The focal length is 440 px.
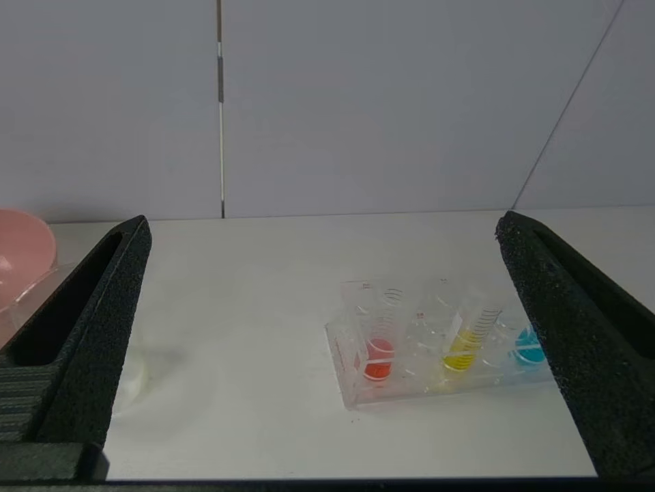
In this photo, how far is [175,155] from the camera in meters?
0.470

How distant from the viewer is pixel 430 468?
36.1 cm

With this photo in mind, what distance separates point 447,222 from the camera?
596mm

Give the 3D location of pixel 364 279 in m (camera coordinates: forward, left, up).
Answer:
(0.500, -0.040, -0.037)

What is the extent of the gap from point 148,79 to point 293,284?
25.3cm

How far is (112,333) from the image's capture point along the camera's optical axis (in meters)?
0.088

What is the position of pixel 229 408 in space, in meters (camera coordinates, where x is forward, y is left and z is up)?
(0.370, 0.084, -0.138)

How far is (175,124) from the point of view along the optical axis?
445mm

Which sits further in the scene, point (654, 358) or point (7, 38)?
point (7, 38)

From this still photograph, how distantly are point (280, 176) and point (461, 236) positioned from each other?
245mm

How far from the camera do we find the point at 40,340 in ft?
0.244

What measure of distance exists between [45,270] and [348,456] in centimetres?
32.9

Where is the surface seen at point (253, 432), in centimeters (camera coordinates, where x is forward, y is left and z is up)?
(35.8, 6.1, -15.3)

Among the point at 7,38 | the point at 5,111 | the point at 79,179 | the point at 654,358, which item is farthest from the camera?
the point at 79,179

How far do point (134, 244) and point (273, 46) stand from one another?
1.190 feet

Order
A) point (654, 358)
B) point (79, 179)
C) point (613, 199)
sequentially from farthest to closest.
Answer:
point (613, 199)
point (79, 179)
point (654, 358)

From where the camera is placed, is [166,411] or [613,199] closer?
[166,411]

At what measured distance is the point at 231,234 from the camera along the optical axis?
0.525 metres

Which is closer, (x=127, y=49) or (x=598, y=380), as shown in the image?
(x=598, y=380)

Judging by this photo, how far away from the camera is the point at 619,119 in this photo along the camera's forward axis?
22.18 inches

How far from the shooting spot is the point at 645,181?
655 mm

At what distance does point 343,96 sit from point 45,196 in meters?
0.350

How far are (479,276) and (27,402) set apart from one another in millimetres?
517
